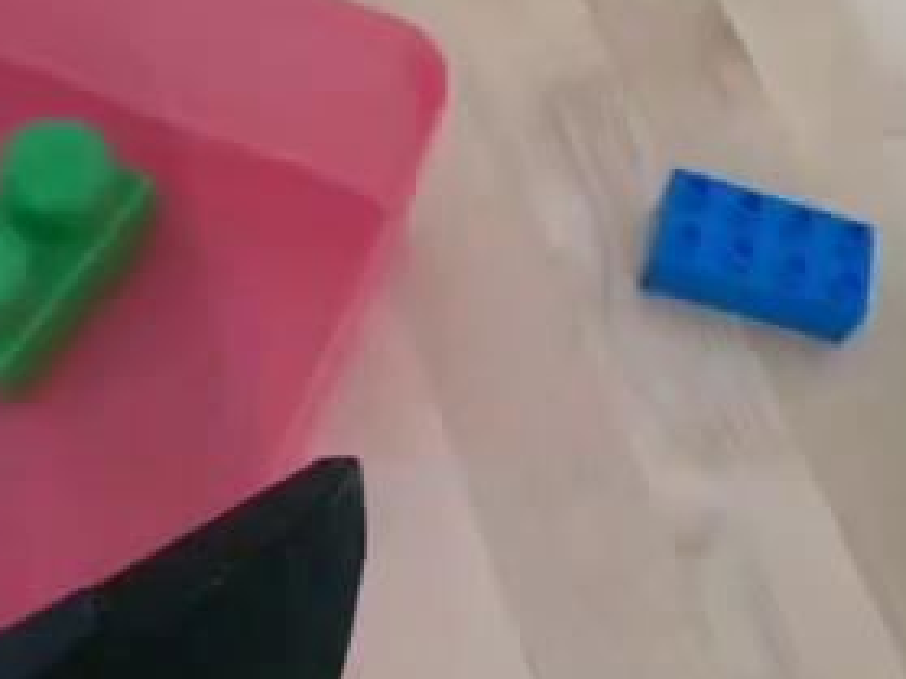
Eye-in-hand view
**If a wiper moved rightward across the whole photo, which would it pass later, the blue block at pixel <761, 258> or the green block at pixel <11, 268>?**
the blue block

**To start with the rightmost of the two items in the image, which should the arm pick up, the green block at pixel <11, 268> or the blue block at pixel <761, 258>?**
the blue block

